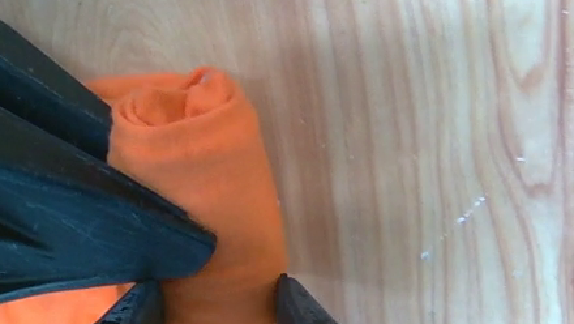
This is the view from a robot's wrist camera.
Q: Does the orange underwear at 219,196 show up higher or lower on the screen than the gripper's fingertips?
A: Higher.
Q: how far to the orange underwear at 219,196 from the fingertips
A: Approximately 1.2 in.
